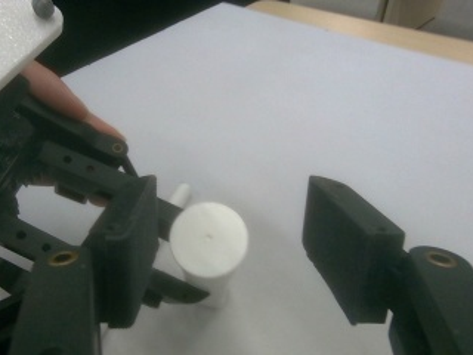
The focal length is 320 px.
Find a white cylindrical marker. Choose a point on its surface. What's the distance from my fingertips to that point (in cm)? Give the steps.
Where the fingertips would meet: pixel (229, 196), depth ≈ 11.2 cm
White cylindrical marker: pixel (209, 231), depth ≈ 11.2 cm
Ahead = object depth - fingertip depth = 11.2 - 11.2 = 0.0 cm
Right of the fingertips ≈ -0.7 cm
Down from the fingertips ≈ 1.2 cm
Total distance = √(ahead² + right² + down²) = √(0.0² + (-0.7)² + 1.2²) = 1.4 cm
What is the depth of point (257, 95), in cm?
32.9
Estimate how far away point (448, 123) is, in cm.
26.4
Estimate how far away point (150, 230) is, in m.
0.091
